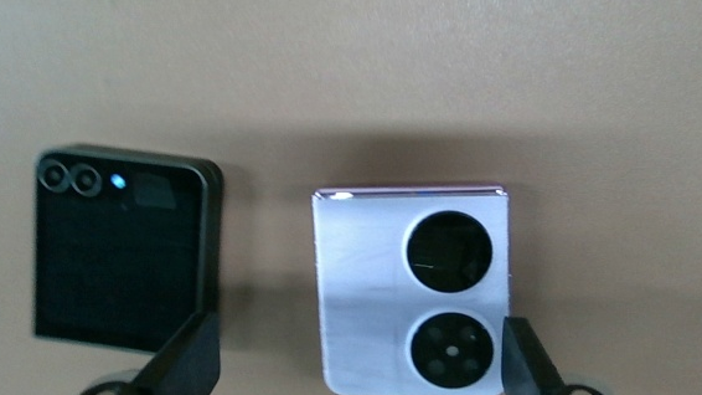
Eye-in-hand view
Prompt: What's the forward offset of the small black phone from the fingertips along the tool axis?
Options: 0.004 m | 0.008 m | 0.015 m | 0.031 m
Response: 0.031 m

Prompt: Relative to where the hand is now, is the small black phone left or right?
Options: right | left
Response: left

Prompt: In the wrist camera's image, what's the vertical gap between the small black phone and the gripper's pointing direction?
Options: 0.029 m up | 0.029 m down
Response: 0.029 m up

